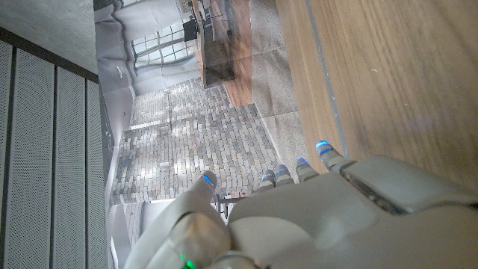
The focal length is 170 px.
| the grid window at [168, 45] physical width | 0.14 m |
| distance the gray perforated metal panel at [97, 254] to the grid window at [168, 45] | 1.53 m |
